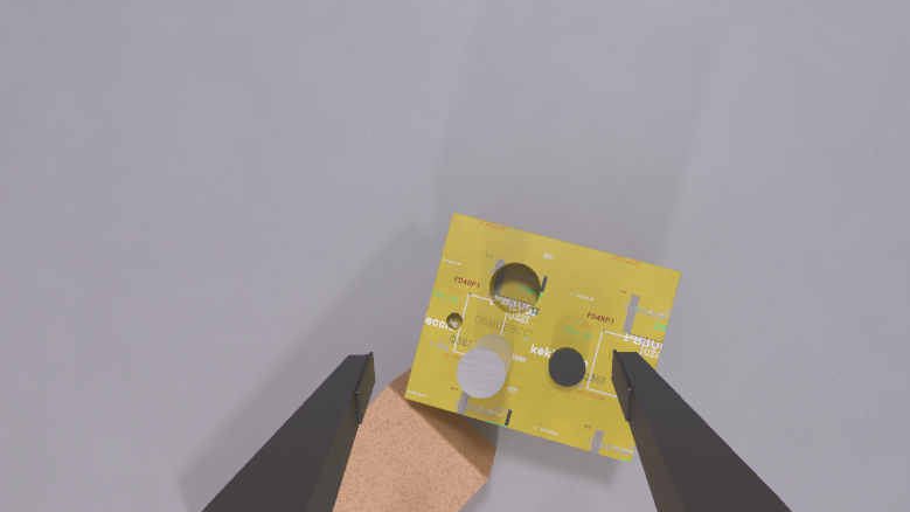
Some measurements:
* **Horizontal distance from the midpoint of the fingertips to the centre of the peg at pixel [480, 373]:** 20 mm
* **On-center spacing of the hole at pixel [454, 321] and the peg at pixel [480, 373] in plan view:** 25 mm
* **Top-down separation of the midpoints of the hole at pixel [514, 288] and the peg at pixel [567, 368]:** 45 mm
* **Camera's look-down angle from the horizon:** 82°
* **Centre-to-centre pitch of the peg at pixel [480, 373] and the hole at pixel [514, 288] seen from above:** 34 mm
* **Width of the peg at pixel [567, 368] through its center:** 18 mm
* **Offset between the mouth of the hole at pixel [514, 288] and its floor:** 26 mm
